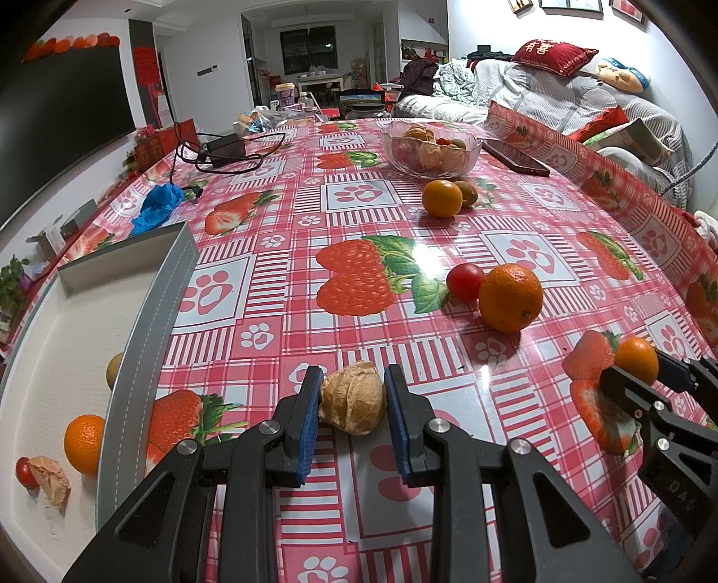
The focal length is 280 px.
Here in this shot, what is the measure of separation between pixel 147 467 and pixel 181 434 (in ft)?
0.10

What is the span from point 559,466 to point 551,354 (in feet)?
0.21

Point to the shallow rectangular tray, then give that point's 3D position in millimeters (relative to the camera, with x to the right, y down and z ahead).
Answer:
[148, 341], at (-116, 20, 125)

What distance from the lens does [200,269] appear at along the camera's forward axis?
0.652 ft

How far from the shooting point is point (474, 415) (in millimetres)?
110

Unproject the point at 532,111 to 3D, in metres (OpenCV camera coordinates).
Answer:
(1.185, -1.278, 1.173)

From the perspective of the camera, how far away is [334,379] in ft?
0.34

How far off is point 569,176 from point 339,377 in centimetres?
48.8

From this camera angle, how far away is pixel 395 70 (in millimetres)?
3244

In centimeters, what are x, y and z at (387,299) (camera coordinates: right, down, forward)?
(2.1, -0.4, 16.2)

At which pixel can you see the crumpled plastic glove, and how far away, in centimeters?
(157, 204), 28.4 centimeters

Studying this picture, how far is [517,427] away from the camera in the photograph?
10.3 centimetres

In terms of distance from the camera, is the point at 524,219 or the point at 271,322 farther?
the point at 524,219

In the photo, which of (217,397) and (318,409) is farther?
(217,397)

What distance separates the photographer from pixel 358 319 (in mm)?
153

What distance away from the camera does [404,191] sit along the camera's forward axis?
0.26 meters

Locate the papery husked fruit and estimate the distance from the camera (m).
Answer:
(353, 398), 0.096 m

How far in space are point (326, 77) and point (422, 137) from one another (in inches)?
222.75

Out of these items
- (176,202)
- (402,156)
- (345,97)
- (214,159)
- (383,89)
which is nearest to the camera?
(402,156)

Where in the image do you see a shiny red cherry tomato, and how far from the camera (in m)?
(466, 281), 0.147 m

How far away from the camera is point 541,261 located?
7.10 inches

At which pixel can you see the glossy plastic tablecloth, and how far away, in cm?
(359, 215), 23.0 cm
